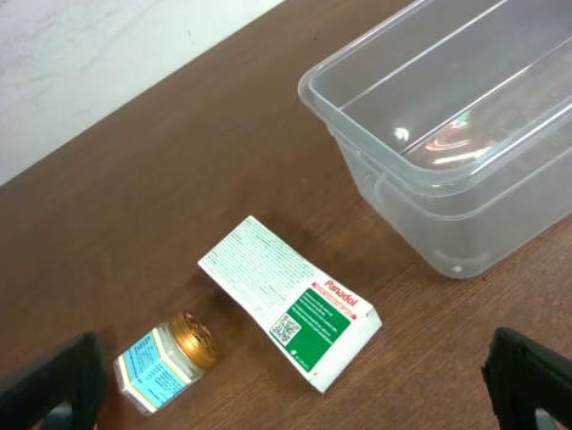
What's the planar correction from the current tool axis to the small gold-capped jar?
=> Left: 2.9 inches / down: 4.0 inches.
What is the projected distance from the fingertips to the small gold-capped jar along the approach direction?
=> 3.6 inches.
